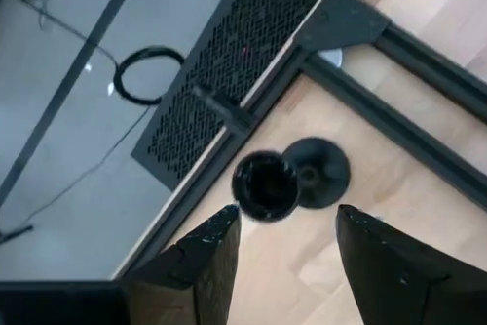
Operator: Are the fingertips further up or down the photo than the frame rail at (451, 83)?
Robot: The fingertips are further down in the photo.
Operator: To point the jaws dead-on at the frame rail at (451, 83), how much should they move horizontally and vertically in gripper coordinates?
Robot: Shift 15.0 cm right and 2.6 cm up.
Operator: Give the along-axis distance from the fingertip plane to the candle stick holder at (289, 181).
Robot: Roughly 3.8 cm ahead of the tips.
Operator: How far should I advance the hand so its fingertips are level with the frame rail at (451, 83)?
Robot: Approx. 17.0 cm.
